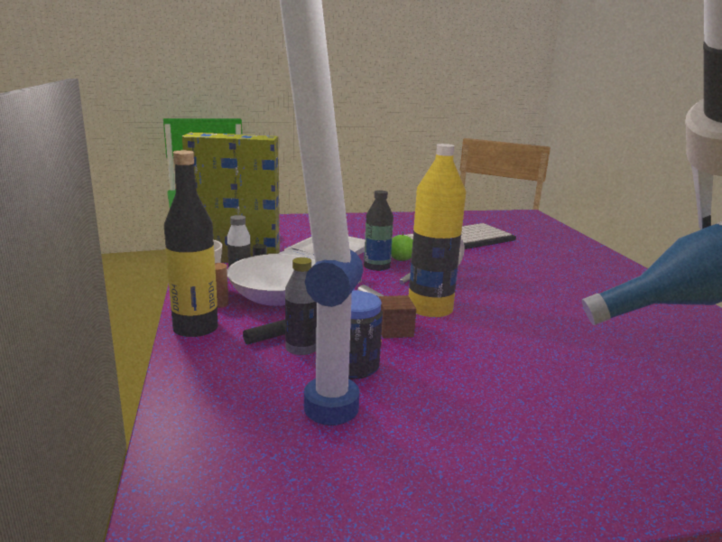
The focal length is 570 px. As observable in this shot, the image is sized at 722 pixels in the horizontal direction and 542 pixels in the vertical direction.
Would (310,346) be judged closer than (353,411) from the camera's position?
No

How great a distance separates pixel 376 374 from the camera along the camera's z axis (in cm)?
86.5

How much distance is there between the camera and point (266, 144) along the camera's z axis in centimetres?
118.4

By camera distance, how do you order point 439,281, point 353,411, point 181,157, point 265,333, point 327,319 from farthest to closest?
point 439,281 → point 265,333 → point 181,157 → point 353,411 → point 327,319

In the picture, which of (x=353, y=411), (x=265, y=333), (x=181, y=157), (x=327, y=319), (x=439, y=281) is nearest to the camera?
(x=327, y=319)

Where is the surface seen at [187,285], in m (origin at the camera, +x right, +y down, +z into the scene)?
(-0.281, 0.024, 0.917)

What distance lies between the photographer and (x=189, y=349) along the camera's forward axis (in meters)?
0.913

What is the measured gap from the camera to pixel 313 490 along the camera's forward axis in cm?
63.2

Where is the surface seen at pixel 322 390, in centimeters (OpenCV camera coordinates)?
(-5.0, 15.6, 74.1)

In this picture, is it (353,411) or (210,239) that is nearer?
(353,411)

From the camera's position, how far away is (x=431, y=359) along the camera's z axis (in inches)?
36.04

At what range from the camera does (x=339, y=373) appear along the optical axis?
0.731 m

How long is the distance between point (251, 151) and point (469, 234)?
62.5 cm

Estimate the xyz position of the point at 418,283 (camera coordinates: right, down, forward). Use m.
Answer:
(0.106, 0.023, 1.050)

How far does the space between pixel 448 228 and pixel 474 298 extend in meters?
0.212

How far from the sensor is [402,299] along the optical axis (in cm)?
99.4

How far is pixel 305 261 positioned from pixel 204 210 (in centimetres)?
18.7

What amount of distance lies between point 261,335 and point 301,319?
0.296ft

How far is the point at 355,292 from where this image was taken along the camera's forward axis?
0.866 metres

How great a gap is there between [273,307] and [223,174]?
1.084ft

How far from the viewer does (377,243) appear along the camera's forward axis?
1250 mm

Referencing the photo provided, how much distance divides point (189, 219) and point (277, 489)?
1.467 ft
